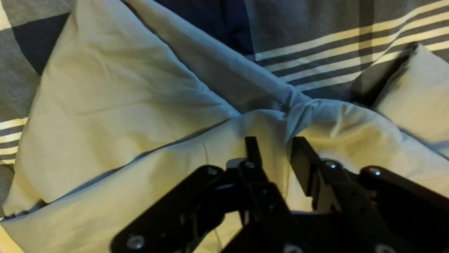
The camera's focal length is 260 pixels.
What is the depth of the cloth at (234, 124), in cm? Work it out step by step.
Actual size ≈ 26.5 cm
Endpoints: (26, 126), (392, 123)
Size in the image = √((392 - 26)² + (126 - 123)²) = 366 px
Depth = focal length × actual size / size in the image = 260 × 26.5 / 366 = 18.8 cm
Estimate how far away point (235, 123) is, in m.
0.192
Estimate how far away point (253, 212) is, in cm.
8.9
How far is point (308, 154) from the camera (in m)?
0.143
